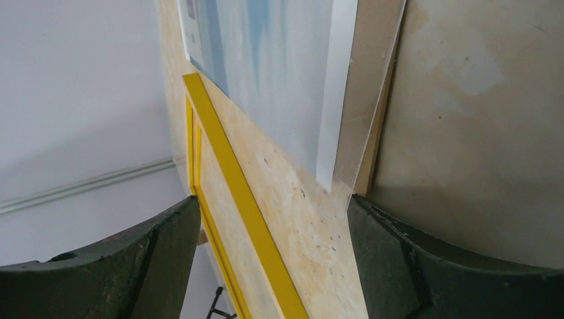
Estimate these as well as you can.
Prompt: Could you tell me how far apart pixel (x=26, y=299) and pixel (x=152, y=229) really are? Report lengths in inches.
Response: About 1.9 inches.

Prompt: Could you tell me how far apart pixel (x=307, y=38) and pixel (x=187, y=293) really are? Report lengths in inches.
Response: About 36.2 inches.

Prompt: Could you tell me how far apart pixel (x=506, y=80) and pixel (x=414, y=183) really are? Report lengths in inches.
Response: About 1.9 inches.

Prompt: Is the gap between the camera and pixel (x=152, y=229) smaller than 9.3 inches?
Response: Yep.

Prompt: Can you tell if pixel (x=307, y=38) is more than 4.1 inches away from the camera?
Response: Yep.

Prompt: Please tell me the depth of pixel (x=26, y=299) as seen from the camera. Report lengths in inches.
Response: About 1.9 inches.

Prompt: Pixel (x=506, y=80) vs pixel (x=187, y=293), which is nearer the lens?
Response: Pixel (x=506, y=80).

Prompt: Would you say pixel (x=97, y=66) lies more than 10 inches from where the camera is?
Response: Yep.

